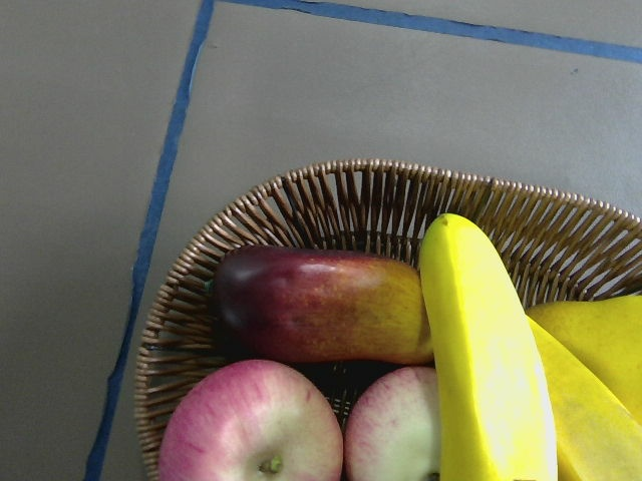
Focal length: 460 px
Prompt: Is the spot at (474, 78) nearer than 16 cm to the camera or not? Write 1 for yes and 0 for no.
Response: 0

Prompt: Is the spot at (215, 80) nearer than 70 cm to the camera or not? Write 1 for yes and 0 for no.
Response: 1

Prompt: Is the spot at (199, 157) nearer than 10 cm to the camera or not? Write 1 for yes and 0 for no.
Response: 0

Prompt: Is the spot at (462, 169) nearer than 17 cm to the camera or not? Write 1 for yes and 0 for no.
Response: 0

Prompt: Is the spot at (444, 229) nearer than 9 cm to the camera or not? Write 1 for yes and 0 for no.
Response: 0

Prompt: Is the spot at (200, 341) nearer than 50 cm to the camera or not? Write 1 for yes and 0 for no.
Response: 1

